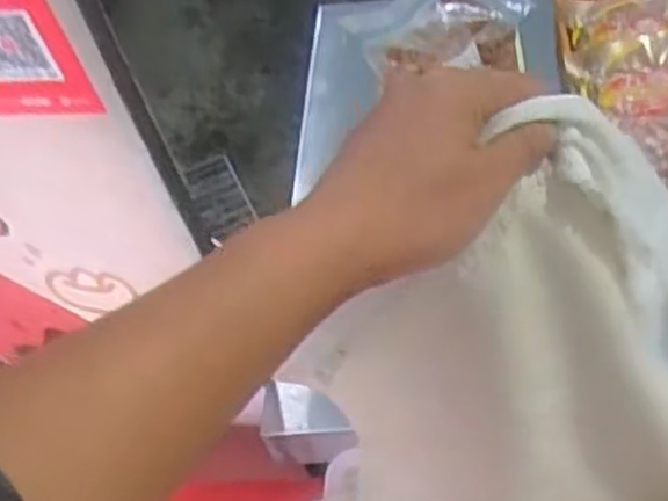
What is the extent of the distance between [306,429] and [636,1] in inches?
23.22

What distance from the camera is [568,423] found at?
0.519 m

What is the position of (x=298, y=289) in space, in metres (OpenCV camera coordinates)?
(-0.011, 0.015, 0.344)

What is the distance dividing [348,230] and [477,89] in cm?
9.9

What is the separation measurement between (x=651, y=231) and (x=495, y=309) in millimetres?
104

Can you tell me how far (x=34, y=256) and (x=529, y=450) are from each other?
428mm

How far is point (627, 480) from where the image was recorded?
1.783ft

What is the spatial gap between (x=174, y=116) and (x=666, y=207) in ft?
6.318

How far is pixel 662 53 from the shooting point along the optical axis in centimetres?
90.3

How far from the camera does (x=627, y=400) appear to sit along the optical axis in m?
0.504

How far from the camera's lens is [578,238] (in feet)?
1.454

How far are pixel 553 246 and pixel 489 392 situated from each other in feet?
0.357

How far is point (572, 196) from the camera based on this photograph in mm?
431

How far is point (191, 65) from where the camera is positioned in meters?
2.377

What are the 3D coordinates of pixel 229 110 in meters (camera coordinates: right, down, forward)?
(-0.254, -0.363, 2.431)

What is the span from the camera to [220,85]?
2409 millimetres

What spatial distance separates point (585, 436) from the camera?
52.3cm

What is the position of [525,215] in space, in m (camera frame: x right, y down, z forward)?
(0.097, -0.018, 0.438)
